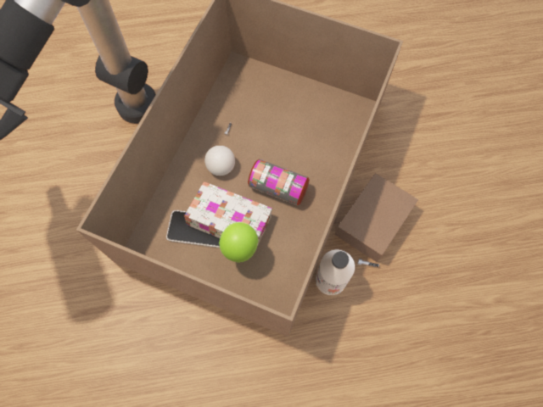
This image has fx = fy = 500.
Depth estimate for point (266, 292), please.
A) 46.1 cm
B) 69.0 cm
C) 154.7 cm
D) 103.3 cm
D) 103.3 cm
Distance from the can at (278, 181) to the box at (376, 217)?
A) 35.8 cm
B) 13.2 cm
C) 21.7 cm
C) 21.7 cm
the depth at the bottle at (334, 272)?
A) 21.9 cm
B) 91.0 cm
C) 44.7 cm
B) 91.0 cm
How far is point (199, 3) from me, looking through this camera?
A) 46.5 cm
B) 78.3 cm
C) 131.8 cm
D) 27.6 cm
C) 131.8 cm
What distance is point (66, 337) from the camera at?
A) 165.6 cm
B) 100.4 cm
B) 100.4 cm
